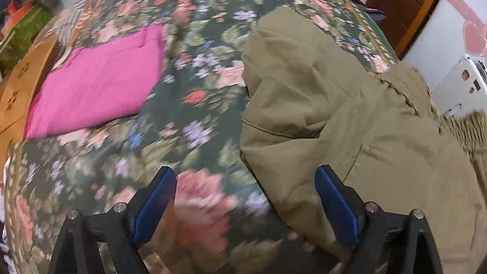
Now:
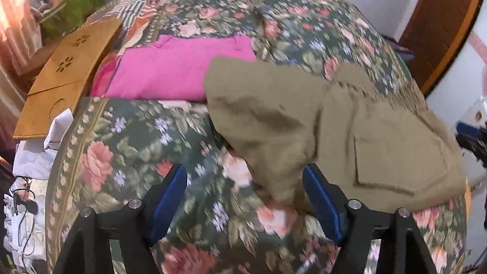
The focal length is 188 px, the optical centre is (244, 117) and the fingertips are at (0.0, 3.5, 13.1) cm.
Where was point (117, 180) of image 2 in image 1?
[38, 234]
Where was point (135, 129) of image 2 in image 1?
[39, 178]
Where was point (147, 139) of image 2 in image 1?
[48, 189]
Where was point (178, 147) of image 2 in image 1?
[72, 193]
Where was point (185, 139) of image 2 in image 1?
[74, 184]
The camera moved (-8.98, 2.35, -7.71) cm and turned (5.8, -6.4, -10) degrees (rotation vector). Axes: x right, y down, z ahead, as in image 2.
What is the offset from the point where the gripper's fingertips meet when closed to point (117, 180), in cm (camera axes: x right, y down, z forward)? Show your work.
Match in image 1: (38, 234)
Lens distortion: too large to triangulate
Depth by eye: about 15.4 cm
Right of the camera: about -13.2 cm
Down from the camera: about 6.5 cm
Offset = (right, down, depth) - fingertips = (-13.2, 6.5, 15.4) - (0.0, 3.5, 13.1) = (-13.2, 3.0, 2.3) cm
Would closing now pinch that exact spot? no
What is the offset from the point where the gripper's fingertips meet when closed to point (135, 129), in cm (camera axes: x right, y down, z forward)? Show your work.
Match in image 1: (39, 178)
Lens distortion: too large to triangulate
Depth by eye: about 19.4 cm
Right of the camera: about -12.9 cm
Down from the camera: about 1.5 cm
Offset = (right, down, depth) - fingertips = (-12.9, 1.5, 19.4) - (0.0, 3.5, 13.1) = (-12.9, -2.0, 6.3) cm
Would closing now pinch that exact spot? no
